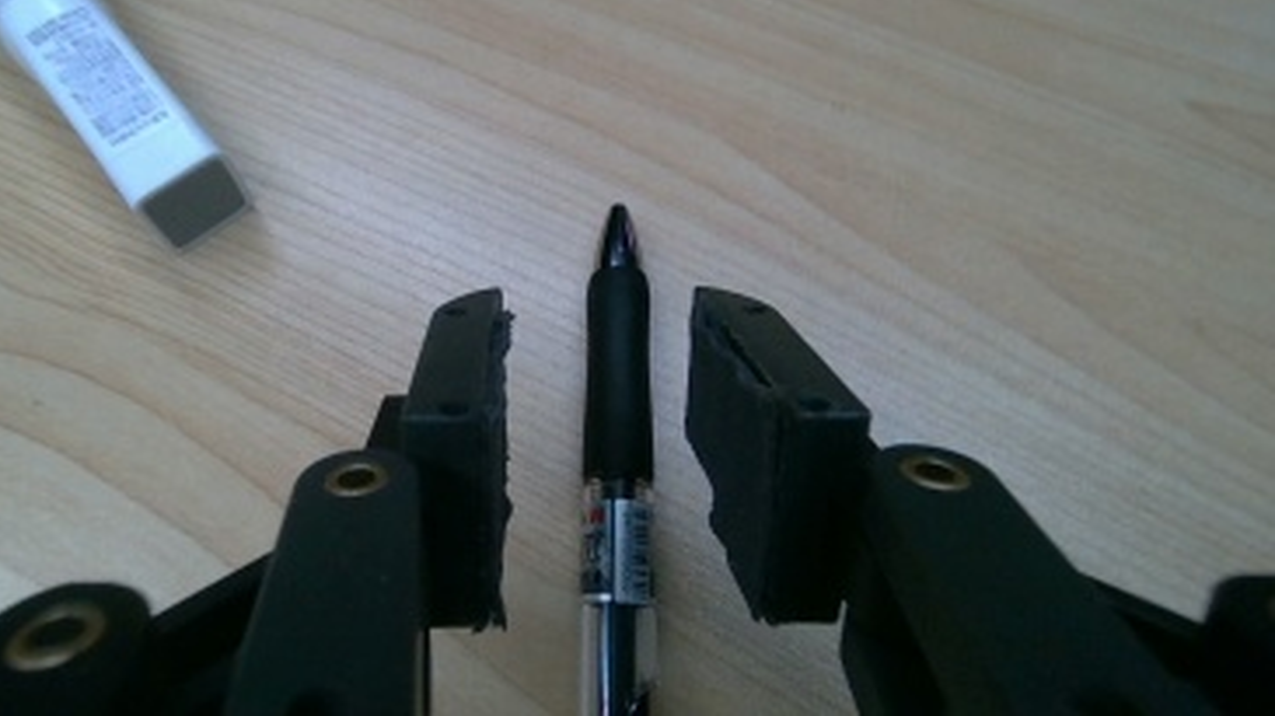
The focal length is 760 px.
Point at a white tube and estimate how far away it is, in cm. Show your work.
Pixel: (92, 71)
Opposite edges: (56, 103), (130, 45)
Size in pixels = √((130 - 56)² + (103 - 45)²) = 94 px
Physical size ≈ 1.8 cm
Depth = focal length × physical size / size in pixels = 760 × 1.8 / 94 = 14.6 cm
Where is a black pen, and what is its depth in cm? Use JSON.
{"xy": [616, 385], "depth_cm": 13.1}
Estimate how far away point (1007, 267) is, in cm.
14.7
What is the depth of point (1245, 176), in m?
0.154
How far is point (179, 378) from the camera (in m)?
0.142
